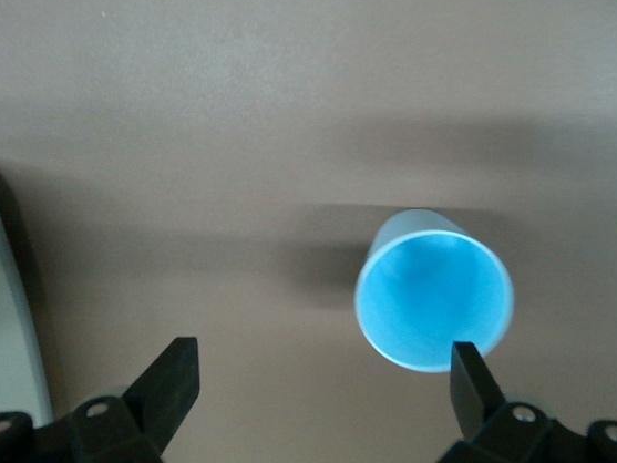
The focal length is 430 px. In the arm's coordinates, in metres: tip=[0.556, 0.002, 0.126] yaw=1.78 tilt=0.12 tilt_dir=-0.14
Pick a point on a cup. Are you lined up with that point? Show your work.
Cup: at (433, 288)
Where the gripper would land: (345, 253)
Offset right in the image: about 0.059 m
Offset up in the image: about -0.021 m
Image right, in the arm's axes = (cos(yaw), sin(yaw)) = (cos(1.78), sin(1.78)) = (-0.208, 0.978)
Image up, in the arm's axes = (-sin(yaw), cos(yaw)) = (-0.978, -0.208)
Move = offset right * image right + offset up * image up = 0.059 * (-0.208, 0.978) + (-0.021) * (-0.978, -0.208) = (0.008, 0.062) m
Goal = tip + move = (0.556, 0.002) + (0.008, 0.062) = (0.564, 0.064) m
Distance to move = sqrt(0.008^2 + 0.062^2) = 0.063 m
Lined up (within 0.02 m)? 0.063 >= 0.02, so no
